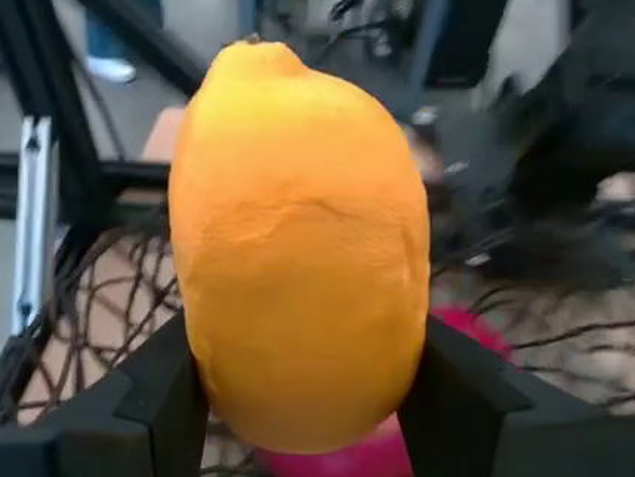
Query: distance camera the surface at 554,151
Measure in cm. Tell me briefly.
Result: The range from the camera to the surface at 554,151 is 32.1 cm.
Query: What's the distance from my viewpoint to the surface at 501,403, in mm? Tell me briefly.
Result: The surface at 501,403 lies at roughly 71 mm from the camera.
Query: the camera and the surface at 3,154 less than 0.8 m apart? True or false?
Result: true
